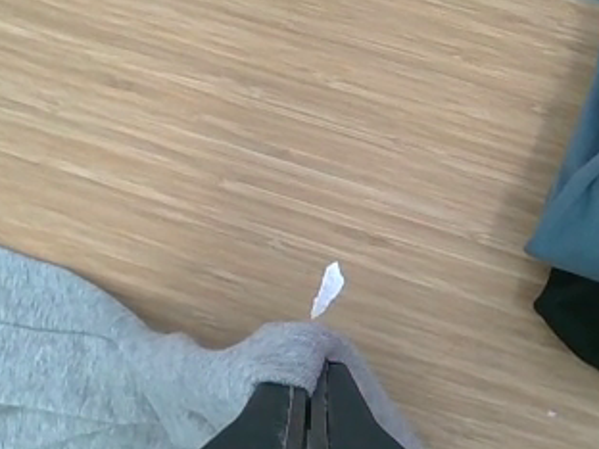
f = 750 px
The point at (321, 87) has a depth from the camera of 389 mm.
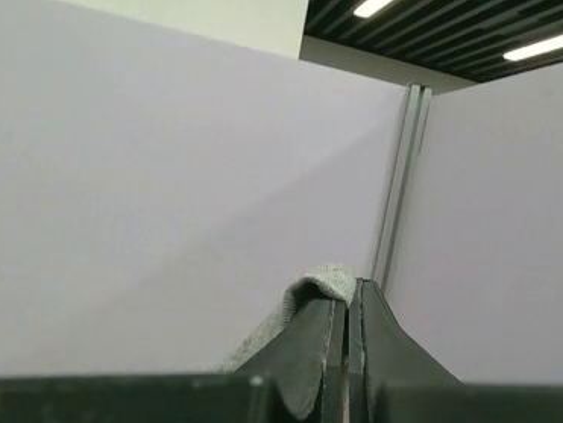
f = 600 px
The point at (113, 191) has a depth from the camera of 851 mm.
